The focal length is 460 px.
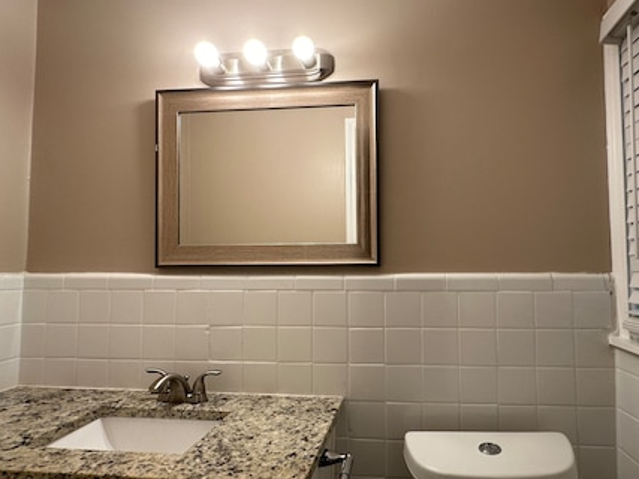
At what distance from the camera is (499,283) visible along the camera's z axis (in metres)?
1.31

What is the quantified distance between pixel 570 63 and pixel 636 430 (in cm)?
106

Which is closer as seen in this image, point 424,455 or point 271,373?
point 424,455

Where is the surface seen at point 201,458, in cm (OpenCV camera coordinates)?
(-24, 46, 98)

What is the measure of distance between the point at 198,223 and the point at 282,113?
44 cm

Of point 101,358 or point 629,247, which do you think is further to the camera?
point 101,358

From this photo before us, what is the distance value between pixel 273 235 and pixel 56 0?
112 centimetres

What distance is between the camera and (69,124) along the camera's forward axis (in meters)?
1.64

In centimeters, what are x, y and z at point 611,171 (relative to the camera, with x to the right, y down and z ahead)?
(86, -20, 126)

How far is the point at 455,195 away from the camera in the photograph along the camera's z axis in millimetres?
1364

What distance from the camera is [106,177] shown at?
1597 millimetres

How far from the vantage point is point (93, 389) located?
5.02 ft

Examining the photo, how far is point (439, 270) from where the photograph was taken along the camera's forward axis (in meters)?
1.35

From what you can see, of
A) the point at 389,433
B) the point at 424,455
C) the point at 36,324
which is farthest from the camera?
the point at 36,324

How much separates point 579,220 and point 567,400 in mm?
528

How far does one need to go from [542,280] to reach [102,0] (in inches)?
67.1

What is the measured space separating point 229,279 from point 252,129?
48 cm

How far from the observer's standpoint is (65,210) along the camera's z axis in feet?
5.32

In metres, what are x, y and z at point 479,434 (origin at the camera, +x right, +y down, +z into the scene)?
(0.43, 0.53, 1.18)

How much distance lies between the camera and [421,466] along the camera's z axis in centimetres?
106

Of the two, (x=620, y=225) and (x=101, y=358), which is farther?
(x=101, y=358)

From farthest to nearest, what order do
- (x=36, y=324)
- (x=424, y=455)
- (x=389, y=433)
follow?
(x=36, y=324) → (x=389, y=433) → (x=424, y=455)

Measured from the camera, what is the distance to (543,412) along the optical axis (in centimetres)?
125
